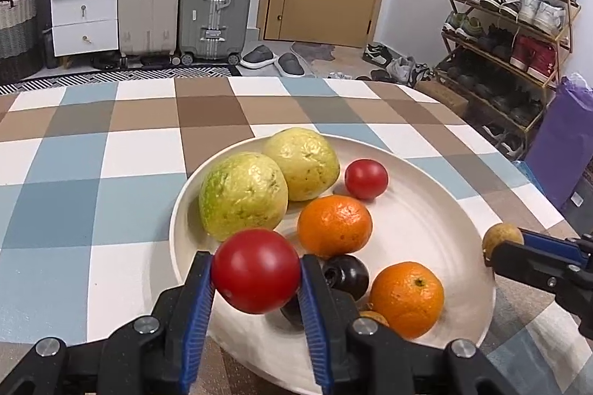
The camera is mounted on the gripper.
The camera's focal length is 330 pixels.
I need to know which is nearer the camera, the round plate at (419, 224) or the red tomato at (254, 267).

the red tomato

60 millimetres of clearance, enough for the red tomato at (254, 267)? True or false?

true

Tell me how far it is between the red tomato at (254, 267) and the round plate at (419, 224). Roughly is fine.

168 millimetres

